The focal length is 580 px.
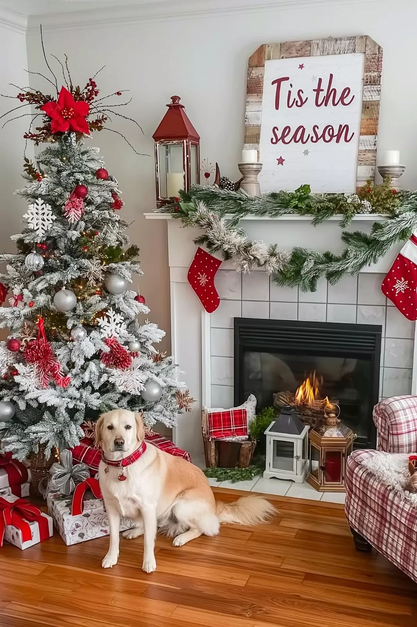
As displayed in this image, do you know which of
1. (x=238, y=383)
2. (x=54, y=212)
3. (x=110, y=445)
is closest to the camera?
(x=110, y=445)

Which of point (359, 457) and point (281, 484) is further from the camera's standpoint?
point (281, 484)

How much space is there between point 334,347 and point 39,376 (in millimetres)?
1541

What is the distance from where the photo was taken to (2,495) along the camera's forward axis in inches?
109

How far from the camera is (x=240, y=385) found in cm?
335

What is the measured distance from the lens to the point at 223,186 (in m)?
3.06

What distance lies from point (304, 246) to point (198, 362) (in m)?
0.92

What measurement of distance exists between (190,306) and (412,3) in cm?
191

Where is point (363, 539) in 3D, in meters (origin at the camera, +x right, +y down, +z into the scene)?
(0.64, 0.93, 2.39)

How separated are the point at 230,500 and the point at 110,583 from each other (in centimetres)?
85

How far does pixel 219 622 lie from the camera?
200 cm

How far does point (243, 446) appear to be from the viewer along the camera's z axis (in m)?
3.20

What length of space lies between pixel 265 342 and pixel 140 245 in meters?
0.99

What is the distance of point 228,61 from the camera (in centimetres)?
323

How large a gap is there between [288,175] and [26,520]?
2136mm

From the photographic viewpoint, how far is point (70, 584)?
2230 mm

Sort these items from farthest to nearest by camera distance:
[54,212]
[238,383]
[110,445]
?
[238,383] → [54,212] → [110,445]

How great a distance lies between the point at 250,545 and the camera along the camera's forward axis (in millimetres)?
2484

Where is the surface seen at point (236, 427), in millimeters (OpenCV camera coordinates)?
(155, 639, 3254)

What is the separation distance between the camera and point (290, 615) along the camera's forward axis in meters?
2.04

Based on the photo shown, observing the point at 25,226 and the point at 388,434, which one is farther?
the point at 25,226

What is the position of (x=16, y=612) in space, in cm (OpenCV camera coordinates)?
(-68, 107, 207)

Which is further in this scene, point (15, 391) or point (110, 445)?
point (15, 391)
